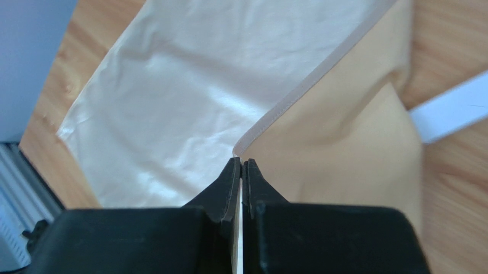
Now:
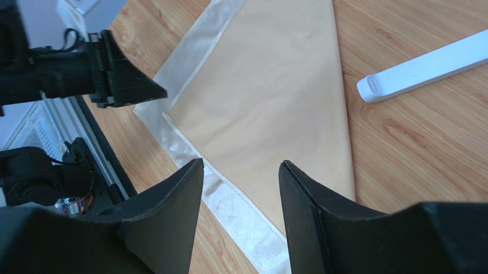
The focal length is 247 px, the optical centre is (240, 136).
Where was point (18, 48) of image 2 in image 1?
out of view
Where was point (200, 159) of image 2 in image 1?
moved
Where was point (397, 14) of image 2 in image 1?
[424, 13]
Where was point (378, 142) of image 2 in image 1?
[433, 198]
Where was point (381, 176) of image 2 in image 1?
[448, 245]
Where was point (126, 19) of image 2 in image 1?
[66, 63]
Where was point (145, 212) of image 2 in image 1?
on the gripper
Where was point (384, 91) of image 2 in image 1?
[434, 132]
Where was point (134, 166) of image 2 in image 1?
hidden
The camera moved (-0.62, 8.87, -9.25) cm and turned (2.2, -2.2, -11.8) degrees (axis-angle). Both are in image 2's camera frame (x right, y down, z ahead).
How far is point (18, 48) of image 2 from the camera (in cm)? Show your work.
Same point in image 1: out of view, so can't triangulate
Depth by eye ≈ 25.4 cm
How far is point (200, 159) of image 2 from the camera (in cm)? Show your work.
Same point in image 1: it moved, so can't triangulate
Depth by eye ≈ 14.5 cm
